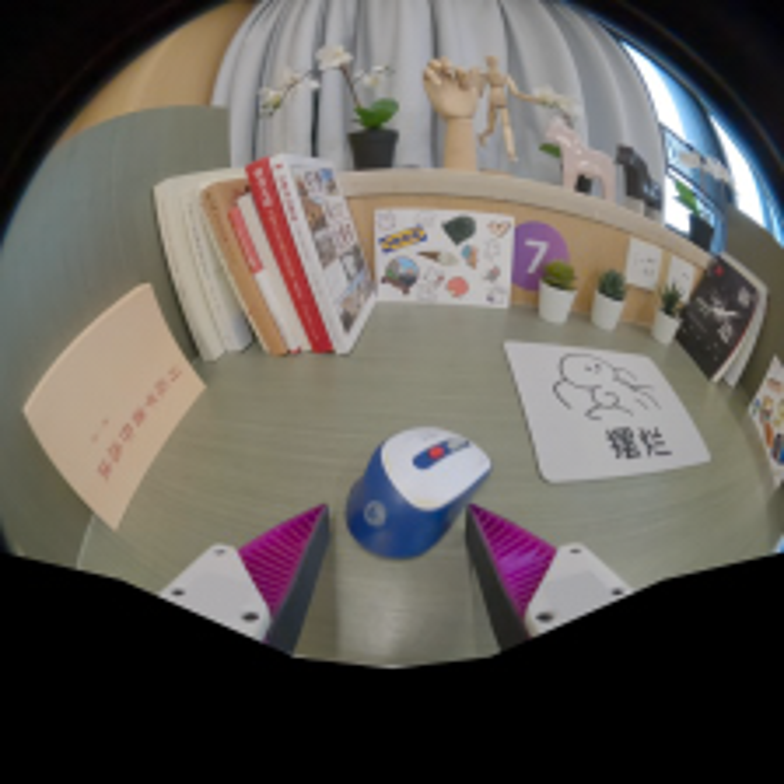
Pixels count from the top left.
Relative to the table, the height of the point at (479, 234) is 4.5 in.
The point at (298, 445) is 0.0 in above the table.
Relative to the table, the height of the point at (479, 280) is 1.7 in.
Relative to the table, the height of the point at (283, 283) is 3.7 in.
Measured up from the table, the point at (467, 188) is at 7.3 in.
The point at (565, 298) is 1.8 in above the table.
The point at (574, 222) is 6.2 in above the table.
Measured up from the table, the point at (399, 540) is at 0.8 in.
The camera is 7.7 in above the table.
